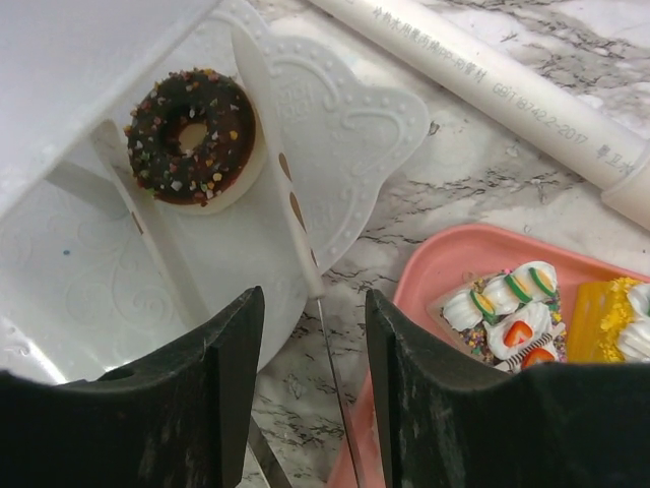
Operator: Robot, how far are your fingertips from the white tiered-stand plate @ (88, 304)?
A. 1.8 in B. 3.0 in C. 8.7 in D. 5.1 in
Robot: D.
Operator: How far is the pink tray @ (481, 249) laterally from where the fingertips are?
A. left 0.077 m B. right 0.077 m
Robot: B.
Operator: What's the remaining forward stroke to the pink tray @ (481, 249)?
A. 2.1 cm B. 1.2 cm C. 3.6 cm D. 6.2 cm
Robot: C.
